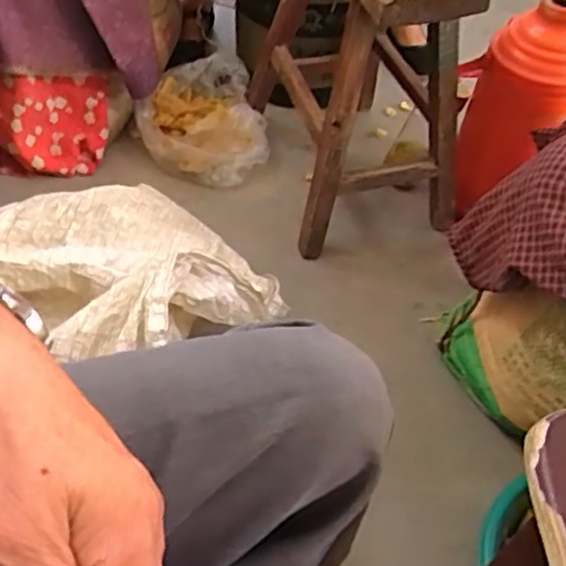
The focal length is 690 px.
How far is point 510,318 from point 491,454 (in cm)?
16.8

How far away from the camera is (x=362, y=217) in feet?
3.87

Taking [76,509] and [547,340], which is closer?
[76,509]

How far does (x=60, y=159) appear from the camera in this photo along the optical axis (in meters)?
1.17

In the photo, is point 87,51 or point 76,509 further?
point 87,51

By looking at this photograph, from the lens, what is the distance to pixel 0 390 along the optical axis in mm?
232

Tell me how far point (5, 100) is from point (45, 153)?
0.12m

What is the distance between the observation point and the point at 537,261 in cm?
71.1

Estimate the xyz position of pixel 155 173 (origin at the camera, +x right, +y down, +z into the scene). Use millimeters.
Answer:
(-221, -190, 1169)

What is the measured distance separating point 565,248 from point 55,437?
1.864 feet

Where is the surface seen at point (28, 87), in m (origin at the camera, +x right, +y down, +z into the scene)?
(-0.405, -0.311, 1.055)

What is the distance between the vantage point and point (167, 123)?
1207 millimetres

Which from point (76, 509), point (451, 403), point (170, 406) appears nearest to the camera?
point (76, 509)

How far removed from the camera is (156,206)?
83.8 centimetres

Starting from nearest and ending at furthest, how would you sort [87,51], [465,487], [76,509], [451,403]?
[76,509]
[465,487]
[451,403]
[87,51]

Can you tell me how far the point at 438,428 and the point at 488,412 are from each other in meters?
0.07

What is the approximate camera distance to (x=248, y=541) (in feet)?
1.32

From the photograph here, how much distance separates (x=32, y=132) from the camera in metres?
1.11

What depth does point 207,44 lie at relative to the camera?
138.4 centimetres

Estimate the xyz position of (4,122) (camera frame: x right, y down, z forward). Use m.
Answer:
(-0.459, -0.264, 1.091)

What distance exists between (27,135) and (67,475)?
100.8 cm

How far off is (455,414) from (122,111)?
753mm
